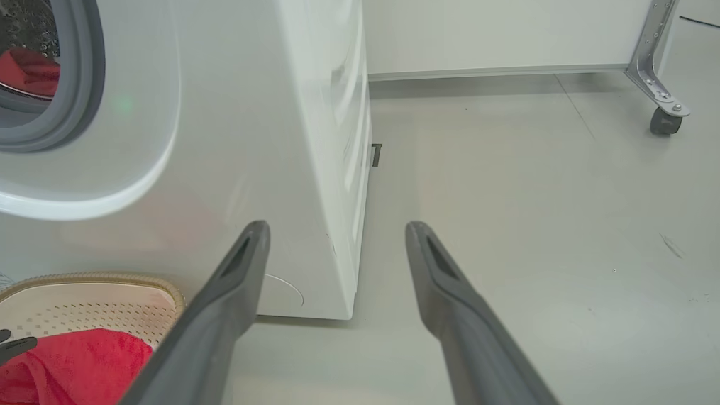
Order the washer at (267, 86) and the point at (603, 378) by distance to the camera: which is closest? the washer at (267, 86)
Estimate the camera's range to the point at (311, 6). about 28.0 centimetres
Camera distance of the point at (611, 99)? about 85.9 centimetres
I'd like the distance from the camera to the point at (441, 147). about 77.6 centimetres
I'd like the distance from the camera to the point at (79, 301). about 40.2 centimetres
